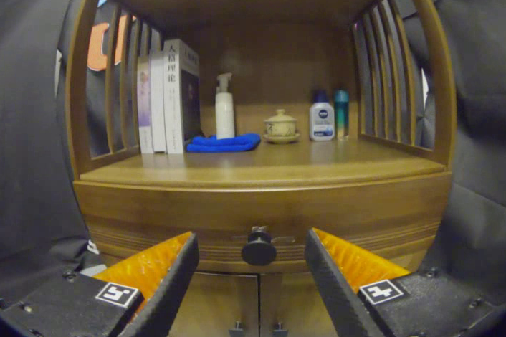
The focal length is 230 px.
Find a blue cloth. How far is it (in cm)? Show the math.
Position in the image: (244, 142)
Endpoints: (186, 145), (260, 141)
Apparent size = √((260 − 186)² + (145 − 141)²) = 74 px
Real size ≈ 16.6 cm
Distance = focal length × real size ÷ apparent size = 230 × 16.6 ÷ 74 = 51.6 cm
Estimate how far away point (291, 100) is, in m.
0.67
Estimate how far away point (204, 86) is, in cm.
66.0
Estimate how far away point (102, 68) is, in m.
0.95
